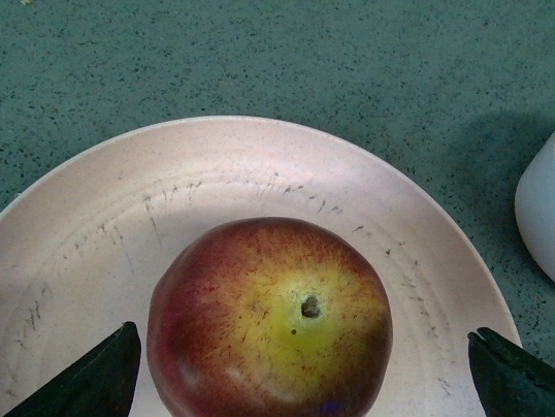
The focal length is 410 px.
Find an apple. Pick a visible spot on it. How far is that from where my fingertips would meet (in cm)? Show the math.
Where the fingertips would meet: at (300, 340), depth ~ 10.2 cm
Apple: at (268, 340), depth ~ 10.5 cm
Forward = object depth - fingertip depth = 10.5 - 10.2 = 0.3 cm
Right of the fingertips ~ -0.8 cm
Down from the fingertips ~ 0.1 cm
Straight-line distance = sqrt(forward**2 + right**2 + down**2) = sqrt(0.3**2 + (-0.8)**2 + 0.1**2) = 0.9 cm
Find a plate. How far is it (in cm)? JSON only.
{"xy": [69, 263], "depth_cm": 17.6}
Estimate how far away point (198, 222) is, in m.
0.195
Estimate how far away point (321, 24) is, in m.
0.278
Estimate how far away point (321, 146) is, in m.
0.199
